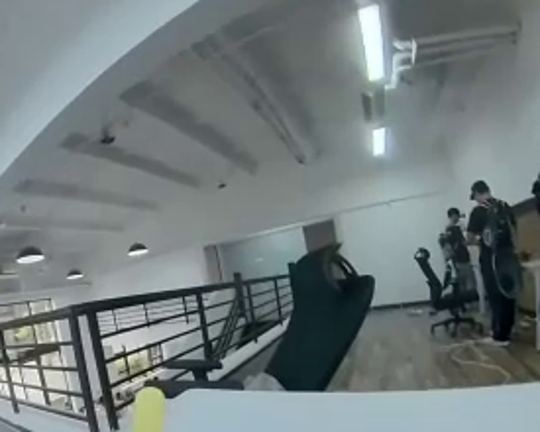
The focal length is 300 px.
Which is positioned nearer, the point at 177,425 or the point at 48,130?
the point at 177,425

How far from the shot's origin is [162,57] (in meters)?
1.38

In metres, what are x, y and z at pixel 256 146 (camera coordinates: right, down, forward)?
(-0.208, -1.217, 5.591)

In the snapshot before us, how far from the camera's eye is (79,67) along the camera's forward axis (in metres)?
1.38

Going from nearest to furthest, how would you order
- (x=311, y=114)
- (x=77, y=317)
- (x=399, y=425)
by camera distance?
(x=399, y=425) → (x=77, y=317) → (x=311, y=114)

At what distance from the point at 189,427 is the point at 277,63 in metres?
3.80

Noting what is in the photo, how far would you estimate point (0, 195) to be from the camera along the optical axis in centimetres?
179.3

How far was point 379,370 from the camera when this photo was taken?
2409 millimetres

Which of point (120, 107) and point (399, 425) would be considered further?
point (120, 107)

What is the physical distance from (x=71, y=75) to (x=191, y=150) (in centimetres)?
375.9

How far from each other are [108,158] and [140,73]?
3299 millimetres

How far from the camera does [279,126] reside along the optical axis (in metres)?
4.71

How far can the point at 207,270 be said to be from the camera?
19.408 ft

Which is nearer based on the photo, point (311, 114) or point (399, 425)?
point (399, 425)

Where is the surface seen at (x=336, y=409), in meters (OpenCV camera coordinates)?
(0.105, 0.237, 0.351)

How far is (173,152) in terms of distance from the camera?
4.99 meters

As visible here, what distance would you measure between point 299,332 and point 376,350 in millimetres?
2500

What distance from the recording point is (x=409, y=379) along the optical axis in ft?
6.91

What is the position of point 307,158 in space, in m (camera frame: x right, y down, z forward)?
(0.683, -1.046, 5.928)

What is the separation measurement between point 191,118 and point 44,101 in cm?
283.9

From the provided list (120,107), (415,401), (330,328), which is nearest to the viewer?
(415,401)

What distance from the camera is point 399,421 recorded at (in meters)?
0.31

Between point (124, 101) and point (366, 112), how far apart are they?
2.75 metres
